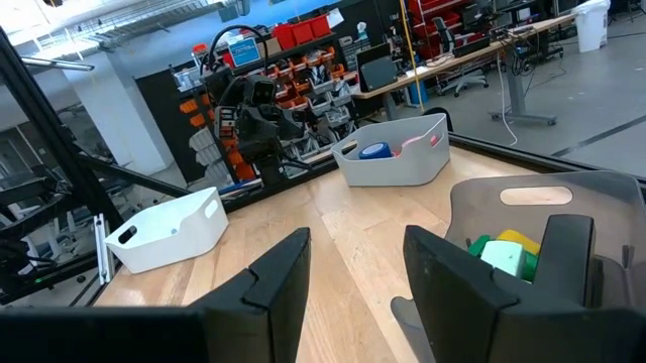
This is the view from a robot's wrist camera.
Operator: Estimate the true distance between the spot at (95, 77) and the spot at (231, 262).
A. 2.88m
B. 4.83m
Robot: B. 4.83m
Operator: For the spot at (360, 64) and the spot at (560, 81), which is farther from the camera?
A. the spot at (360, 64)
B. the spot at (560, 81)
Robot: B. the spot at (560, 81)
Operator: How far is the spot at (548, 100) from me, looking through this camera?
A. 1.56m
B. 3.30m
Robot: B. 3.30m
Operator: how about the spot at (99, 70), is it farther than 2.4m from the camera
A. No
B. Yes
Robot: B. Yes
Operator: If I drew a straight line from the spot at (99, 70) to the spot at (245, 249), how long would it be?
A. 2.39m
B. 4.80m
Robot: B. 4.80m
